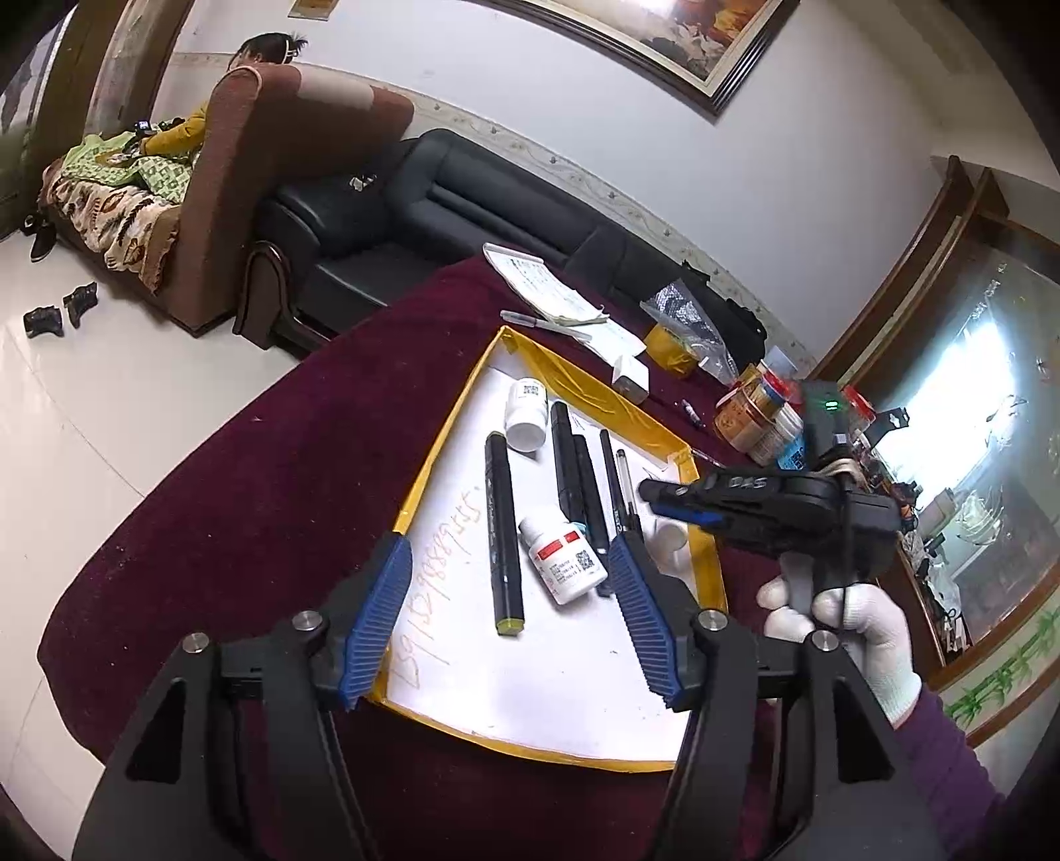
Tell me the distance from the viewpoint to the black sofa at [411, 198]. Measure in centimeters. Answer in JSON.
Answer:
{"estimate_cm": 133.3}
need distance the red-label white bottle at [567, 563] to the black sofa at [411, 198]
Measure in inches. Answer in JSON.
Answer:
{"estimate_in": 60.4}
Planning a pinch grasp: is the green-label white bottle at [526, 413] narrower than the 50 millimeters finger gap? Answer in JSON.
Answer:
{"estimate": true}
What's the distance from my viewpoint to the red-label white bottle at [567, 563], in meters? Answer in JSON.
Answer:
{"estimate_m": 0.217}
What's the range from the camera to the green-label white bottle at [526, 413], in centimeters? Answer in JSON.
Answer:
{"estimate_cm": 30.0}
